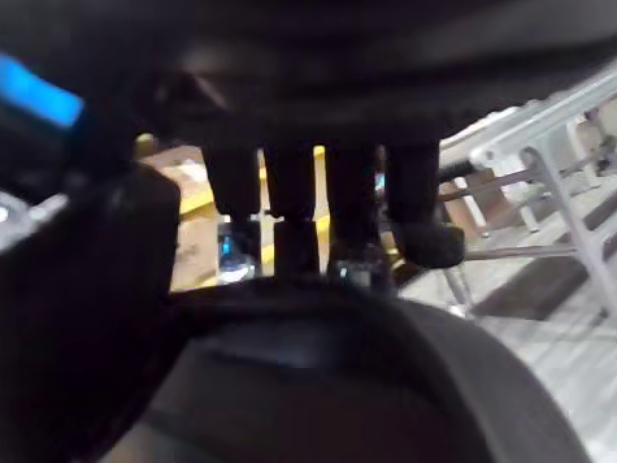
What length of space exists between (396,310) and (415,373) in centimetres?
1.2

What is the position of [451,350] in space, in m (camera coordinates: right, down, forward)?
(0.025, 0.021, 0.070)

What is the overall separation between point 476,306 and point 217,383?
5.507ft

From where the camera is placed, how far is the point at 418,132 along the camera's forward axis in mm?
72

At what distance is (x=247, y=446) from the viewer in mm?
105

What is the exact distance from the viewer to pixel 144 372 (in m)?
0.068

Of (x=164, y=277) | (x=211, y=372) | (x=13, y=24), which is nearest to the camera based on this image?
(x=13, y=24)

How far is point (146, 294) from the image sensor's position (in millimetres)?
65

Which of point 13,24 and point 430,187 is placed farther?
point 430,187

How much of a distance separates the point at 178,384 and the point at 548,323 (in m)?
1.473

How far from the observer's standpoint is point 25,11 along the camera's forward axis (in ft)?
0.146

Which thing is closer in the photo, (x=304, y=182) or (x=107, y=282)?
(x=107, y=282)

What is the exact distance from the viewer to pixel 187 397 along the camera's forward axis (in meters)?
0.109

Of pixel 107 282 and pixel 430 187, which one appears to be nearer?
pixel 107 282

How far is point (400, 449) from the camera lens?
3.25 inches

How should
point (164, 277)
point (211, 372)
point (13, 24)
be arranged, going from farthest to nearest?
point (211, 372), point (164, 277), point (13, 24)

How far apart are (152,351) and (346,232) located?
0.185 feet

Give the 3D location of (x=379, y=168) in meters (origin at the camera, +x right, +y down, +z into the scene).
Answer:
(0.019, -0.017, 0.106)

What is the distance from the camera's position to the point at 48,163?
0.049 m

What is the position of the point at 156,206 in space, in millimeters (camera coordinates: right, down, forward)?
(-24, -4, 62)

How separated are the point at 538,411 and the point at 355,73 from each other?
0.063m

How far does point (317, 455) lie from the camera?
9.7cm

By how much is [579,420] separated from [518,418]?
1.129m
